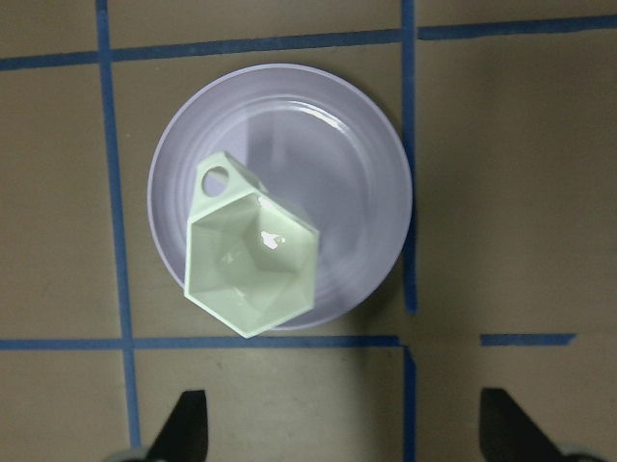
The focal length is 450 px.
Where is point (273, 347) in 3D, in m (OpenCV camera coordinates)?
(-0.033, 0.099, 0.376)

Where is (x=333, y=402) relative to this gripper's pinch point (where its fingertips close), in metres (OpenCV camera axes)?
(0.005, 0.088, 0.217)

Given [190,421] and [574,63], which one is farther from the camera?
[574,63]

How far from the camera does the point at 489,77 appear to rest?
336 mm

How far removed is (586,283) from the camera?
0.348 m

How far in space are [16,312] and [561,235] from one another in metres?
0.461

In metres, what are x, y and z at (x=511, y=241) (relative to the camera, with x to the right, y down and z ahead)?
(0.156, 0.008, 0.349)

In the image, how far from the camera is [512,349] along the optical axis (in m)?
0.359

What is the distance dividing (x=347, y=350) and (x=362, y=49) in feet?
0.790

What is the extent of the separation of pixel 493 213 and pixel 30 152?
0.382 metres

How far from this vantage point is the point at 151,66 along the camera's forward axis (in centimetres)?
35.6

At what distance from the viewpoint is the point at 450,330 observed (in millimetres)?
361

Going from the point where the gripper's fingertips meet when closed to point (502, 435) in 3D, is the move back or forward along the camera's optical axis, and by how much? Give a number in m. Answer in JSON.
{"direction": "back", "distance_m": 0.033}

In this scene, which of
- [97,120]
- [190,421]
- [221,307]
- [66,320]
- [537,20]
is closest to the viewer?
[190,421]

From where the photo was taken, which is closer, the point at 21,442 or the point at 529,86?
the point at 529,86

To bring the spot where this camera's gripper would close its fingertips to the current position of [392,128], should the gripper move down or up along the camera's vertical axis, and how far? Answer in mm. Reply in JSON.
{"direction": "up", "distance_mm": 133}

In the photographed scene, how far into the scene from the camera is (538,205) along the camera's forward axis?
34.4cm

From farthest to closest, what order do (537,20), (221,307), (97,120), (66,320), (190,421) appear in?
(66,320), (97,120), (537,20), (221,307), (190,421)

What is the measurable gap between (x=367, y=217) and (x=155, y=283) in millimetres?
187

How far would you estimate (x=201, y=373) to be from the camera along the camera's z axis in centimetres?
38.3

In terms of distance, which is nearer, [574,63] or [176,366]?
[574,63]

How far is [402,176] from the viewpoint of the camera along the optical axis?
1.080 ft

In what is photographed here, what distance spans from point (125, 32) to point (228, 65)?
0.285 ft

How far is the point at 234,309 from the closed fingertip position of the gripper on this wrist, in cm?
13.8

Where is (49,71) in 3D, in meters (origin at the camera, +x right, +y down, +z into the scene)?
(-0.215, -0.130, 0.363)

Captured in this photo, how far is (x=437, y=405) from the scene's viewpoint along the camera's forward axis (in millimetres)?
370

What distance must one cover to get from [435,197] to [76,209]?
296 millimetres
